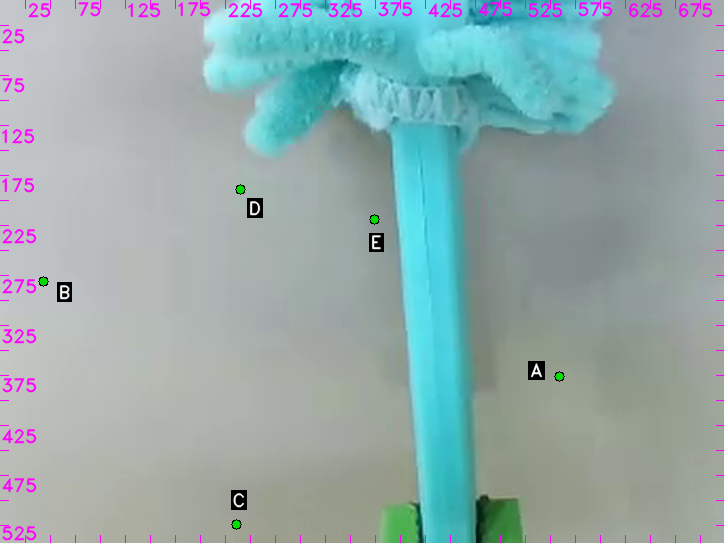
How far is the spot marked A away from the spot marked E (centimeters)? About 6.1 centimetres.
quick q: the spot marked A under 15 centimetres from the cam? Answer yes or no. no
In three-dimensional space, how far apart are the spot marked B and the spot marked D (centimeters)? Straight line: 6.6 centimetres.
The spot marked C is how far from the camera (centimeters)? 21.0 centimetres, roughly.
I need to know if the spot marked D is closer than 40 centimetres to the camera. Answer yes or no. yes
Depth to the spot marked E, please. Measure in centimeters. Estimated at 19.1 centimetres.
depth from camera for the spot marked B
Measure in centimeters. Roughly 20.9 centimetres from the viewpoint.
